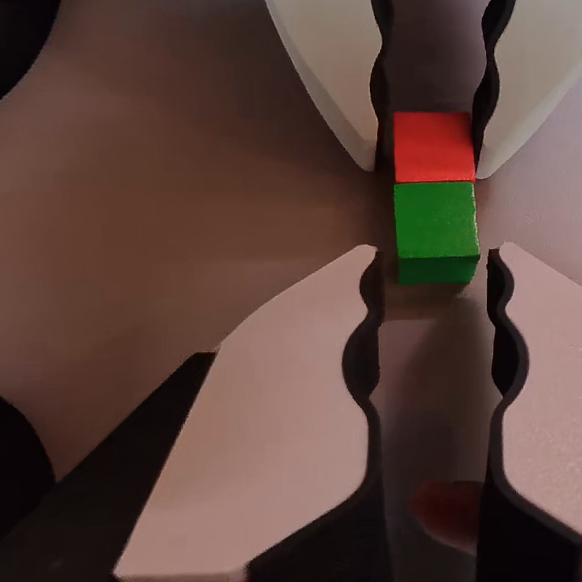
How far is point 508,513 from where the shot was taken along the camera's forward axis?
67mm

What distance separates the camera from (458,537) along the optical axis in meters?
0.120

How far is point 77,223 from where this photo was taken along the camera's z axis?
0.179 m

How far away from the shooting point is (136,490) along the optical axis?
7.9 centimetres

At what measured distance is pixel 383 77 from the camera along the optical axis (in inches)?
5.59

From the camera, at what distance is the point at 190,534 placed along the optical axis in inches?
2.84

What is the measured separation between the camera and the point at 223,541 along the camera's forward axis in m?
0.070
